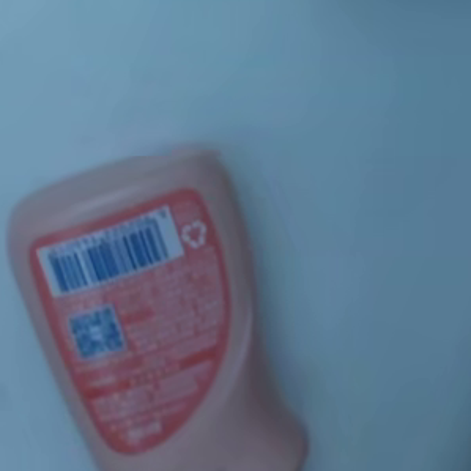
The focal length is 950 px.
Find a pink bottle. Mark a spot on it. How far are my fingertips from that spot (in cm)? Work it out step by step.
Where the fingertips would meet: pixel (207, 381), depth ≈ 12.0 cm
Pink bottle: pixel (140, 320), depth ≈ 21.3 cm
Ahead = object depth - fingertip depth = 21.3 - 12.0 = 9.3 cm
Right of the fingertips ≈ -1.1 cm
Down from the fingertips ≈ 1.0 cm
Total distance = √(ahead² + right² + down²) = √(9.3² + (-1.1)² + 1.0²) = 9.4 cm
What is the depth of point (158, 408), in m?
0.213
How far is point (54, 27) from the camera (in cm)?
23.2
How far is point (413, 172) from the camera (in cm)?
24.7
